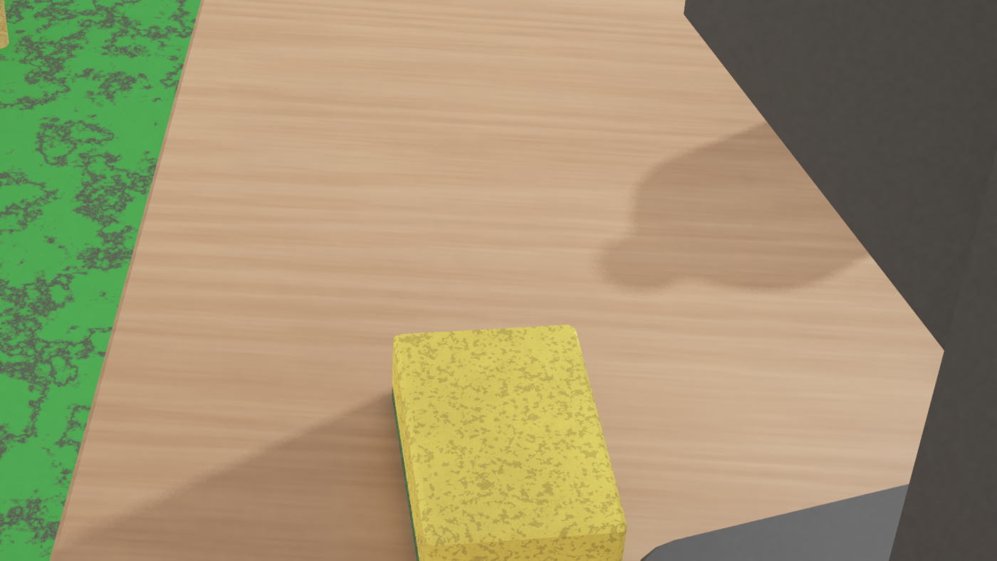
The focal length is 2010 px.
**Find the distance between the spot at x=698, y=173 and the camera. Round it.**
90 centimetres

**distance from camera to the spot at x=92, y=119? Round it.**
236 centimetres

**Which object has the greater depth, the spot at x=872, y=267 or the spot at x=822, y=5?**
the spot at x=872, y=267

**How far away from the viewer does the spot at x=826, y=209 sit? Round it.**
89 centimetres

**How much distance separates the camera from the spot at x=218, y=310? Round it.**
82 centimetres

